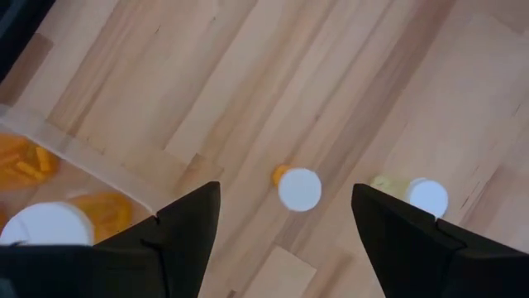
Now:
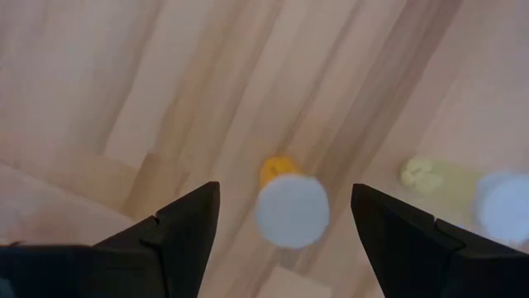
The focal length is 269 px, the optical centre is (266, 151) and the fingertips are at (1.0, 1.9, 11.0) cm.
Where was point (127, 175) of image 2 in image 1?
[179, 168]
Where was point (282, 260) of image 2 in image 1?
[282, 240]
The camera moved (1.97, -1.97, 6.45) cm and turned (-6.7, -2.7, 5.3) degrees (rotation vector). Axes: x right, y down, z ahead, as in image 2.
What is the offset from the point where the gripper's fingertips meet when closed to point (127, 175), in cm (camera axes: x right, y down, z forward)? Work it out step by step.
Match in image 1: (179, 168)
Lens distortion: small
Corrected for the turn = (179, 168) rotated by (6.7, 2.7, -5.3) degrees = (193, 144)
Disparity in x = 193 − 127 = 66 px
Pixels from centre = 193 − 266 = -73 px
Depth = (focal length × move right − pixels from centre × move ahead) / disparity = (269 × 1.97 − (-73) × 6.45) / 66 = (529.93 − (-470.85)) / 66 = 1000.78 / 66 = 15.2 cm
Right of the camera = (x − centre x) × depth / focal length = (127 − 266) × 15.2 / 269 = -7.9 cm
Down from the camera = (y − centre y) × depth / focal length = (175 − 151) × 15.2 / 269 = 1.4 cm
From the fingertips = (right, down, depth) − fingertips = (-7.9, 1.4, 15.2) − (1.0, 1.9, 11.0) = (-8.9, -0.5, 4.2) cm
Would the fingertips close on that exact spot? no
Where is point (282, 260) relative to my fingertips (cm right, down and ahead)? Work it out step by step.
Match in image 1: (282, 240)
Lens distortion: small
Corrected for the turn = (282, 240) rotated by (6.7, 2.7, -5.3) degrees = (301, 204)
Disparity in y = 204 − 260 = -56 px
Pixels from centre = 204 − 151 = 53 px
Depth = (focal length × move down − pixels from centre × move ahead) / disparity = (269 × (-1.97) − 53 × 6.45) / (-56) = (-529.93 − 341.85) / (-56) = -871.78 / (-56) = 15.6 cm
Right of the camera = (x − centre x) × depth / focal length = (282 − 266) × 15.6 / 269 = 0.9 cm
Down from the camera = (y − centre y) × depth / focal length = (260 − 151) × 15.6 / 269 = 6.3 cm
From the fingertips = (right, down, depth) − fingertips = (0.9, 6.3, 15.6) − (1.0, 1.9, 11.0) = (-0.1, 4.4, 4.6) cm
Would the fingertips close on that exact spot? no
